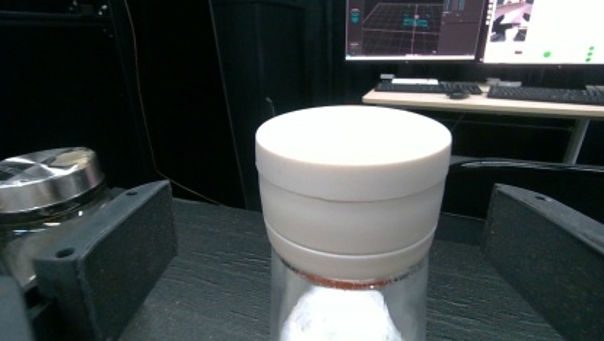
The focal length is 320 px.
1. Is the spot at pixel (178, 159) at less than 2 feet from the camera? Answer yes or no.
no
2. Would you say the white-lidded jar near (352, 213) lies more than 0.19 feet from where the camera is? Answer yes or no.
yes
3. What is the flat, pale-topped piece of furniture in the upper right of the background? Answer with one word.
Desk
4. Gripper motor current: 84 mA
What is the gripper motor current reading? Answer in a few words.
84 mA
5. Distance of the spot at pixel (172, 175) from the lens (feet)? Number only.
5.0
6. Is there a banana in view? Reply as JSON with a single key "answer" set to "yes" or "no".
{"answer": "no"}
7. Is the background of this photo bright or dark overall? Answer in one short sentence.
The background is mostly dark.
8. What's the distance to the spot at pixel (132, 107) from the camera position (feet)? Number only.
4.3
